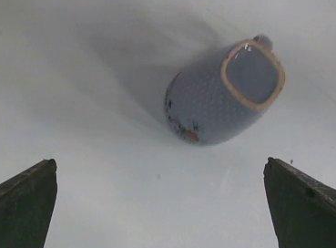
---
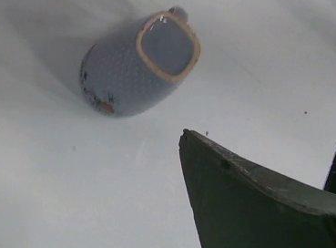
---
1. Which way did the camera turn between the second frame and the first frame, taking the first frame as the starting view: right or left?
right
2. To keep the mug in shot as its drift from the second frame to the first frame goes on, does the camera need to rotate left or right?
right
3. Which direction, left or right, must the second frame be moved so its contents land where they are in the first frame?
right
